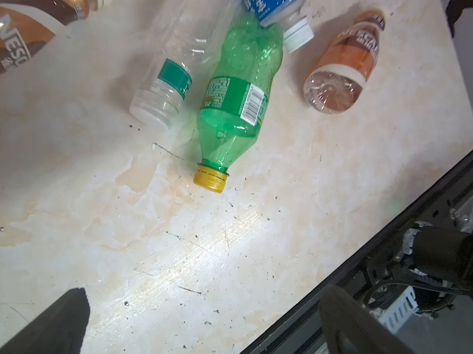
Which way, right or left in the camera view, would the green bottle at (231,115) need to slide to close the horizontal gap with the brown-labelled bottle at (334,84)? Answer in JSON.
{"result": "right"}
Which way would a fan aimed from the green bottle at (231,115) at the brown-labelled bottle at (334,84) push the air, left or right as seen by the camera? Answer in JSON.
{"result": "right"}
